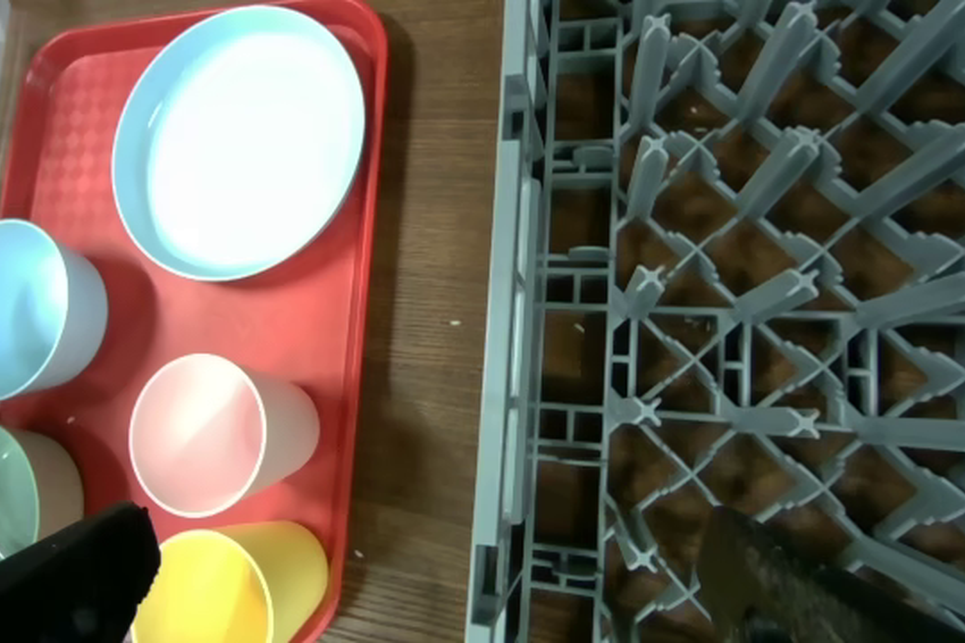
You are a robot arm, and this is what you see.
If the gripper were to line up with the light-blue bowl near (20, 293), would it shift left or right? Left.
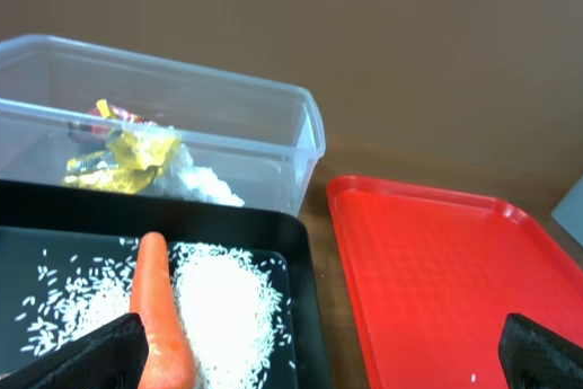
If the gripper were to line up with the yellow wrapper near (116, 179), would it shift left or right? Left.
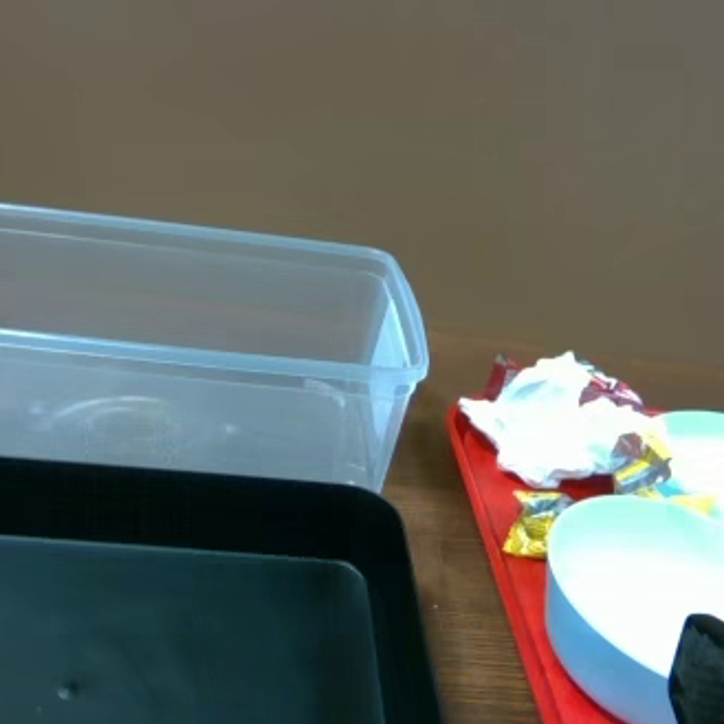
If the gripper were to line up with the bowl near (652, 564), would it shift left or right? Right.
